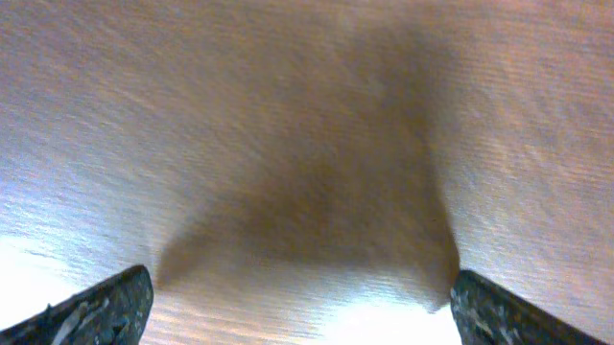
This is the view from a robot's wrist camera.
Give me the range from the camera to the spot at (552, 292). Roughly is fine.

10 cm

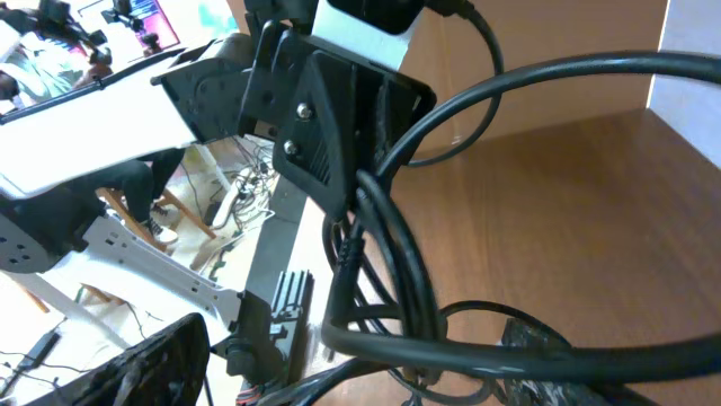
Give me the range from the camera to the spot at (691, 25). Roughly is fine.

64 cm

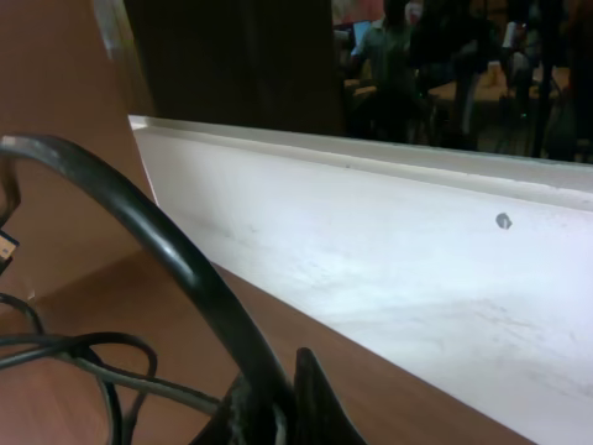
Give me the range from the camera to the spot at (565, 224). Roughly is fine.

42 cm

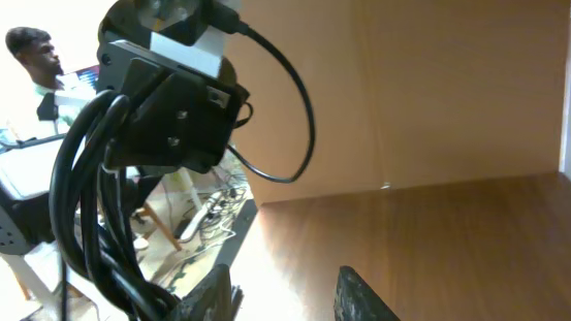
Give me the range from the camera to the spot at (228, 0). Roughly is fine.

21 cm

